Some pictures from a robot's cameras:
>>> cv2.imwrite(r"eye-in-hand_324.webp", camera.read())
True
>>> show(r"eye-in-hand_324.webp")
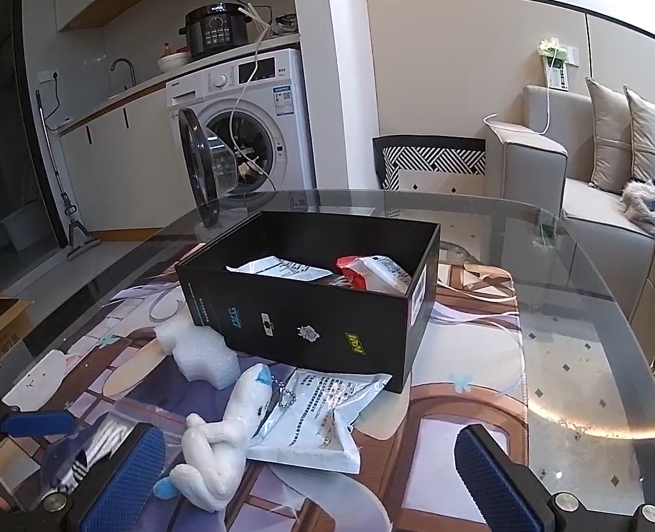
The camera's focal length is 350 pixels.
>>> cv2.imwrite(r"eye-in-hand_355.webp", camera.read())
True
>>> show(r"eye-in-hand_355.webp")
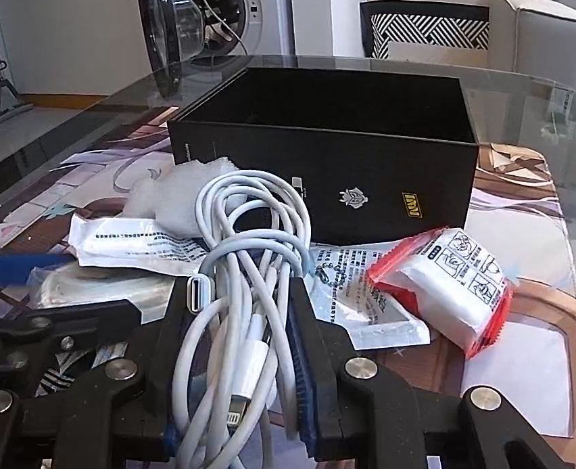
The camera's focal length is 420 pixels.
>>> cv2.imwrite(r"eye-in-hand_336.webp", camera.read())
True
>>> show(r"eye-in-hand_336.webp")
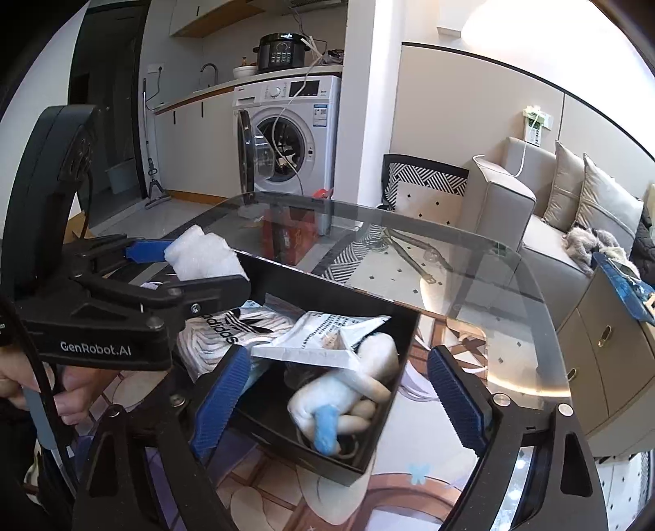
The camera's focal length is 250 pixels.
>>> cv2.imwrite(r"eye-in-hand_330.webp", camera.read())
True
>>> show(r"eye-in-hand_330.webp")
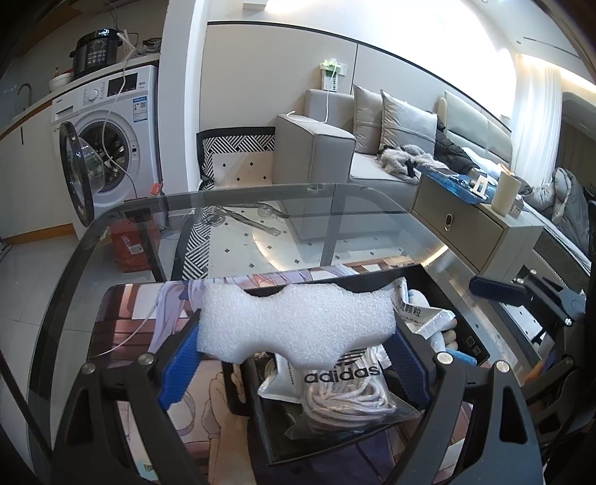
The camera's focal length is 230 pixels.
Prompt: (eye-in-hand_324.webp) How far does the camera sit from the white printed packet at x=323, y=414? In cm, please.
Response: Approx. 20.0 cm.

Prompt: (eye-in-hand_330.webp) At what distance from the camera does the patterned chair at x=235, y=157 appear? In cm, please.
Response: Approx. 146.2 cm.

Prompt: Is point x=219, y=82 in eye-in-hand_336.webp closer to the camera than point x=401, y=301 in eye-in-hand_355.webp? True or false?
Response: False.

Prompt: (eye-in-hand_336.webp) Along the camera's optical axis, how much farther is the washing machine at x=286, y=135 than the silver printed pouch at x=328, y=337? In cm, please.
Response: Approx. 87.7 cm.

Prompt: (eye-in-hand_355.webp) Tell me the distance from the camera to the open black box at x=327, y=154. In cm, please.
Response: Approx. 20.5 cm.

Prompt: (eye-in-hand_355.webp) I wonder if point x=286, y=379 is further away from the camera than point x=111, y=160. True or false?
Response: False.

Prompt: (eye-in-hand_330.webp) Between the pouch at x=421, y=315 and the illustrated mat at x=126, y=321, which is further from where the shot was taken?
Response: The illustrated mat.

